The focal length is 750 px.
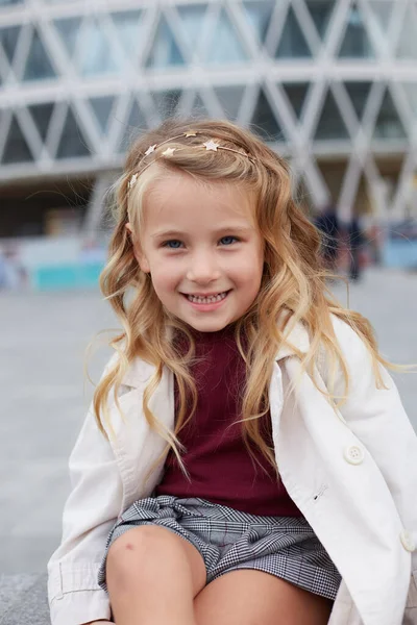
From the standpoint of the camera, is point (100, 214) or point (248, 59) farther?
point (248, 59)

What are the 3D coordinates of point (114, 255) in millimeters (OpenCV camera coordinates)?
(-283, -171, 2258)

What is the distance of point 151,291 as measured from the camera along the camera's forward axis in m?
2.26

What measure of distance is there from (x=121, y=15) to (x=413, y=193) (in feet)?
40.8

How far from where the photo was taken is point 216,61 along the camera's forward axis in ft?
89.3

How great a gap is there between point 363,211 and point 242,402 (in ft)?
94.2

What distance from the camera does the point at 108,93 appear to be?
2755cm

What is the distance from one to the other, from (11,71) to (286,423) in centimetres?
2958

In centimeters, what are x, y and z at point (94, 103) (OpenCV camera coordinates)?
(-421, -771, 2775)

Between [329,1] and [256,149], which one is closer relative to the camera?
[256,149]

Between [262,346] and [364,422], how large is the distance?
1.07 feet

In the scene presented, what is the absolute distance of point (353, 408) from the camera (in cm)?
190

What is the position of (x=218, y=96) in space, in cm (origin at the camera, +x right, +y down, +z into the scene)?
(36, -789, 2744)

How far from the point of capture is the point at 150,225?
6.59 ft

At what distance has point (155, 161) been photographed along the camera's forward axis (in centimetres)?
201

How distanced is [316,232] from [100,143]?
1054 inches

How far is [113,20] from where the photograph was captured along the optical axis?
27.4 metres

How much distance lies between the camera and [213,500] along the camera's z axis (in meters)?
2.01

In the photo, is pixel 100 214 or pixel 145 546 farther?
pixel 100 214

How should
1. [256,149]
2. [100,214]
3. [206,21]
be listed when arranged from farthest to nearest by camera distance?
[206,21]
[100,214]
[256,149]

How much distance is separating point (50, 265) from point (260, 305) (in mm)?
15923

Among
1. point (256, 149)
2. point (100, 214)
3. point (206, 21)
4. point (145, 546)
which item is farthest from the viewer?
point (206, 21)

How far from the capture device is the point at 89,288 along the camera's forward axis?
16.8 m
